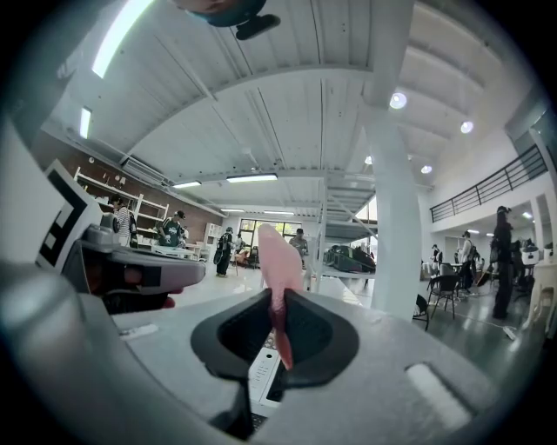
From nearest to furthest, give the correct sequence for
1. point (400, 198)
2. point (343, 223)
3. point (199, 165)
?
point (400, 198) < point (343, 223) < point (199, 165)

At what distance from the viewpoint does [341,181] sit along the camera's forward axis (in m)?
1.17

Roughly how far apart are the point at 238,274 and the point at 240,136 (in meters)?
4.09

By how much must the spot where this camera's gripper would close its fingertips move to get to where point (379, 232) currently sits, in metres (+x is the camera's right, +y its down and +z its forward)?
(0.747, 0.009, 0.742)

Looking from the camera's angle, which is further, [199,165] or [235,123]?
[199,165]

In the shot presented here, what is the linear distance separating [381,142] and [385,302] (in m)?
1.19

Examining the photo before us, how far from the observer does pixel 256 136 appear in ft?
6.32

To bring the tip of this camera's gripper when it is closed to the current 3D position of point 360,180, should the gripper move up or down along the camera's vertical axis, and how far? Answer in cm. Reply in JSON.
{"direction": "up", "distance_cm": 46.4}

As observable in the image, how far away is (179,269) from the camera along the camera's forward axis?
4.00 inches

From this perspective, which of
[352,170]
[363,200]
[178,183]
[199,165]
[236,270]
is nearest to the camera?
[363,200]

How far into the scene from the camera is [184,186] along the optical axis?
123.86 inches

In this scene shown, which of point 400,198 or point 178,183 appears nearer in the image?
point 400,198

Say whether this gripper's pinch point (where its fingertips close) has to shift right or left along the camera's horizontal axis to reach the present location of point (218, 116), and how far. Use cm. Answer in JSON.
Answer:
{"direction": "left", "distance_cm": 94.1}

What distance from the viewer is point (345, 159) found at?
7.179ft

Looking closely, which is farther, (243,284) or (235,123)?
(243,284)

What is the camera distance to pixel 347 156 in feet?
6.80

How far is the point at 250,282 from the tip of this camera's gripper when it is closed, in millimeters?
4048

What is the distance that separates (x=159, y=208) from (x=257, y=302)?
5.05 meters

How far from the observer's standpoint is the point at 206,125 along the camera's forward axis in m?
1.67

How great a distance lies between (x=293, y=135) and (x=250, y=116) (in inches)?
28.60

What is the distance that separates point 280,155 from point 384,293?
256.4 cm

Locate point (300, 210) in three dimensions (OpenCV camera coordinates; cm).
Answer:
(74.9, -50.5, 484.3)

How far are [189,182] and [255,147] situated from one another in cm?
217.6

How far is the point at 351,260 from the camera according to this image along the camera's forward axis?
101.6 cm

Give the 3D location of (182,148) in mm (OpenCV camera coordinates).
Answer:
(-2064, -1599, 2126)

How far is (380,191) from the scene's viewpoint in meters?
0.86

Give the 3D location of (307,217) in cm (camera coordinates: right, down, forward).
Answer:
(105.7, -25.5, 505.3)
